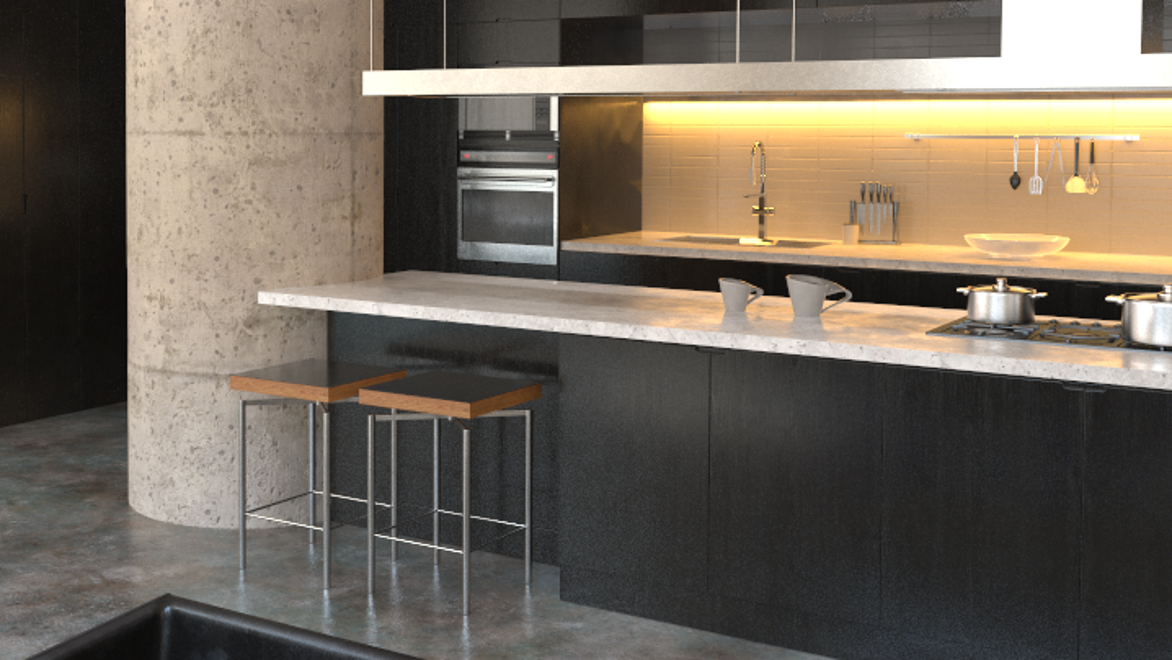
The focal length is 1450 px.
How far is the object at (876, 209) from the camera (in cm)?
788.5
